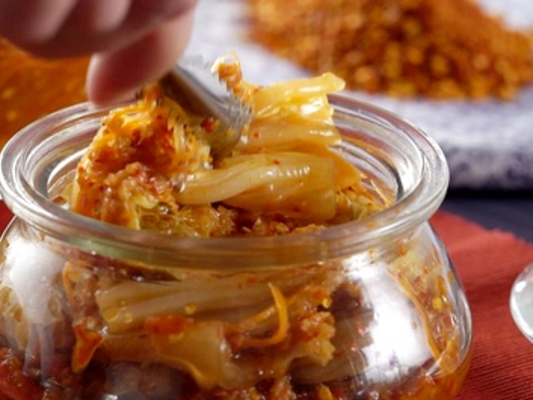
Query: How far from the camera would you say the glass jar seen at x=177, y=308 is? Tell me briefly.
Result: Roughly 0.409 metres from the viewpoint.
